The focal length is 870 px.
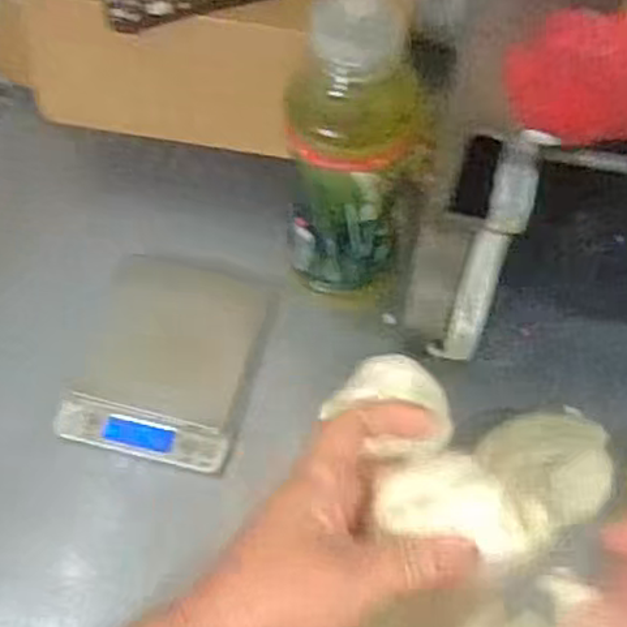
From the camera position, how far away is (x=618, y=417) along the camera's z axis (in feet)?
1.85

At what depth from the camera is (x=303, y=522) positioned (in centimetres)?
33.4

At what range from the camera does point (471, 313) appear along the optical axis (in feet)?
1.64

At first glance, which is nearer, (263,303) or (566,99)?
(566,99)

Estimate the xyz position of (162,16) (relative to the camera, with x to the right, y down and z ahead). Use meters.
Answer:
(-0.096, -0.190, 0.556)

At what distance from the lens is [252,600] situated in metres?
0.32

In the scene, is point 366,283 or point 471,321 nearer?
point 471,321

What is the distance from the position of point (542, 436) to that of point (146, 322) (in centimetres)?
26.5

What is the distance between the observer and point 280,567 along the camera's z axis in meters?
0.33

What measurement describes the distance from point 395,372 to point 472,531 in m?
0.18

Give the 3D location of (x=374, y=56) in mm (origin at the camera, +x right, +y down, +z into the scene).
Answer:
(28, -117, 397)

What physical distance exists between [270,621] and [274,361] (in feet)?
0.86

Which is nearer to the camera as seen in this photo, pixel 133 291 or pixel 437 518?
pixel 437 518

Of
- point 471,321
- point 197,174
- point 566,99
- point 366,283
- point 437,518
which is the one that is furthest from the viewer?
point 197,174

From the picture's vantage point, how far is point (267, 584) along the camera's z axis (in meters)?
0.33

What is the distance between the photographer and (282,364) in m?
0.57

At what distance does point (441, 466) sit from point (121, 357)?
0.27 metres

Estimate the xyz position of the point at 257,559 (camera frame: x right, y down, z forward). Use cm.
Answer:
(-2.1, 9.3, 33.1)

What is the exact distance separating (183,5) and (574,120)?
36.1 cm

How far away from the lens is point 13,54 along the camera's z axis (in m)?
0.60

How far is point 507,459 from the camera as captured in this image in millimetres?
495

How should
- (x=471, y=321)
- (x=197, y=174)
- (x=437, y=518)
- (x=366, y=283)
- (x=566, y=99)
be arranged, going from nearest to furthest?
(x=566, y=99) < (x=437, y=518) < (x=471, y=321) < (x=366, y=283) < (x=197, y=174)
